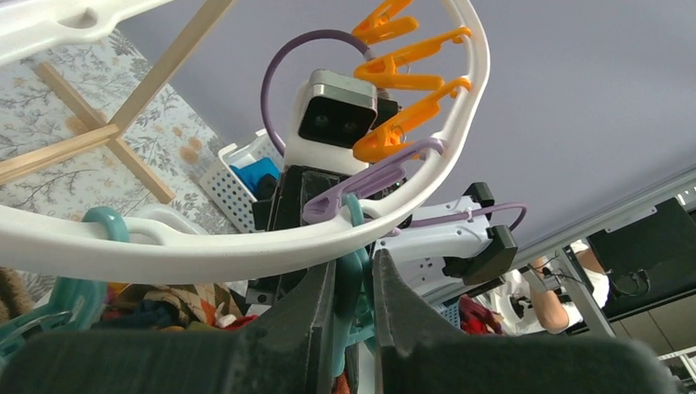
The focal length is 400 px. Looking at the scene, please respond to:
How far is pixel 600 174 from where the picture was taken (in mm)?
813

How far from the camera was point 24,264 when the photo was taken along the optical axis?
0.09 m

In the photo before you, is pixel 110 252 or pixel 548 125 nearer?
pixel 110 252

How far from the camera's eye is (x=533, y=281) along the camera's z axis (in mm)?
1086

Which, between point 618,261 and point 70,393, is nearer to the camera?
point 70,393

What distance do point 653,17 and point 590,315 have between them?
0.74 meters

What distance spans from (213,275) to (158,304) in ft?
1.47

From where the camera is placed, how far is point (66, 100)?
62.7 cm

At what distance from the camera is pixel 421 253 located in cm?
43.9

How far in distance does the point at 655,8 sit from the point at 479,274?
1.928 ft

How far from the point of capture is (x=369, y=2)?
0.73 meters

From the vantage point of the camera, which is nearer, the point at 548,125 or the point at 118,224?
the point at 118,224

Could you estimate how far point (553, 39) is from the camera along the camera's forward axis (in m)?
0.71

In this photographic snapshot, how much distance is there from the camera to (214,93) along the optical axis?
2.896 feet

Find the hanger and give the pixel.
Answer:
[200, 248]

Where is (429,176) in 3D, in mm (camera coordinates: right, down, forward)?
(31, -8, 149)

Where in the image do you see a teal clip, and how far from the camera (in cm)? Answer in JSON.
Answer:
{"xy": [351, 294], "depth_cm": 12.1}

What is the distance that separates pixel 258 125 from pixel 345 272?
826 millimetres

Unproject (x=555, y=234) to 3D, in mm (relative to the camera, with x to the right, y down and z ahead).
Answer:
(482, 87, 892)
